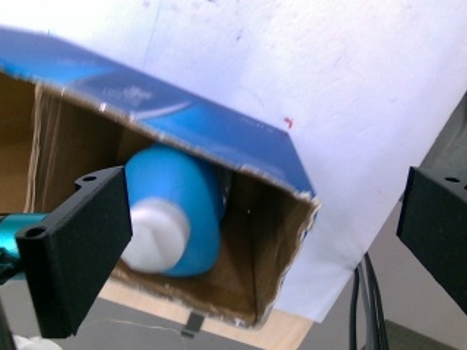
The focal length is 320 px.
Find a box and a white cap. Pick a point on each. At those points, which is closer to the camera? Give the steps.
Box: at (26, 91), depth ≈ 30.0 cm
White cap: at (153, 251), depth ≈ 14.6 cm
Compare the depths: 14.6 < 30.0
Closer: white cap
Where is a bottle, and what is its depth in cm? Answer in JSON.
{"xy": [175, 191], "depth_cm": 16.1}
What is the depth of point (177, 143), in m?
0.158
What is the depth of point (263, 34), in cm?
29.1
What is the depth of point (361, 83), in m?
0.304
